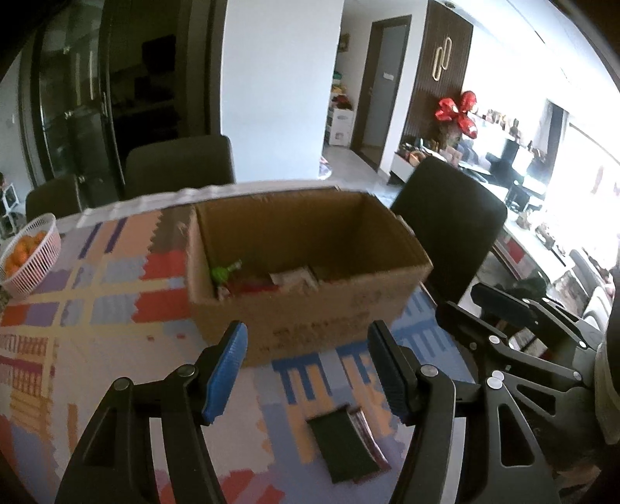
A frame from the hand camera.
<question>If I'm looking through this camera, how far away is the box near (310, 271) (inches)? Leave out the unit.</question>
<answer>14.3</answer>
<question>what is distance between the dark flat packet near (343, 446) and the point at (223, 151)
(in inches) Leave out the unit.</question>
<answer>30.0</answer>
<question>Relative to the camera, is the point at (135, 251) farther off than the green packet near (225, 271)? Return a boolean.</question>
<answer>True</answer>
<question>What's the spatial distance between the green packet near (225, 271) and the box near (310, 271) (inches)? Leave out the unit.</question>
<answer>5.0</answer>
<question>What's the range from the camera to the dark flat packet near (343, 446) (inches)? Leave out the unit.</question>
<answer>7.8</answer>
<question>How far back from the lens is the point at (299, 80) (inches)? Leave out the unit.</question>
<answer>39.5</answer>
